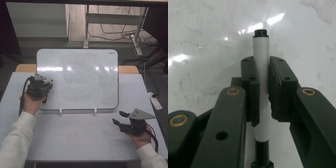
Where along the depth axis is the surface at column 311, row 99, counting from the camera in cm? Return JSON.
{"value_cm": 7.1}
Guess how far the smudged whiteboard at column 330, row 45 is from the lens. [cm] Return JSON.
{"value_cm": 13.5}
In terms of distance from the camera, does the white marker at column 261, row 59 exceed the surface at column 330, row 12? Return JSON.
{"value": false}
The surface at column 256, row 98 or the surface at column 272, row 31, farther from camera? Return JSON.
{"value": "surface at column 272, row 31"}
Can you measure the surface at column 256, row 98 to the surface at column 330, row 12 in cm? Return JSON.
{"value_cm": 10.8}
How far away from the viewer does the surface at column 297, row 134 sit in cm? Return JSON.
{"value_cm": 7.7}
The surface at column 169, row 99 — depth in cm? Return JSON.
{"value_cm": 9.7}
